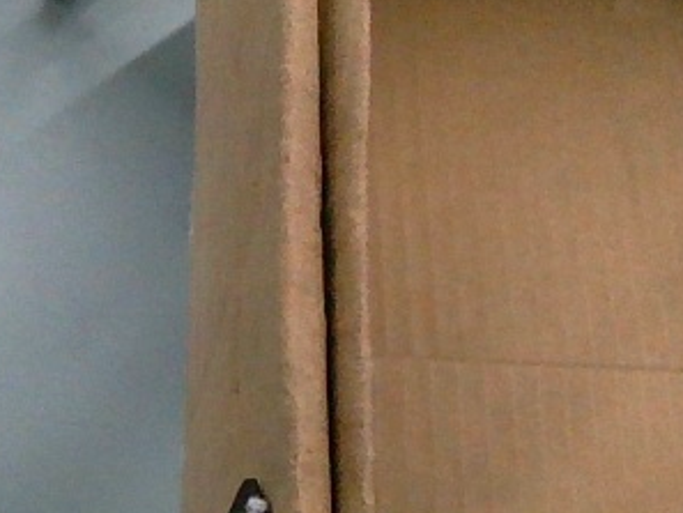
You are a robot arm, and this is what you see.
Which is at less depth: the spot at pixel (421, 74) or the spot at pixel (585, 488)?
the spot at pixel (585, 488)
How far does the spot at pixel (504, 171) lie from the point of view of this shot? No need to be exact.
32 cm
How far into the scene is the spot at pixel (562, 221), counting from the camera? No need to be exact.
31 cm
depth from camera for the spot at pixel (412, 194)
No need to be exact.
31 cm
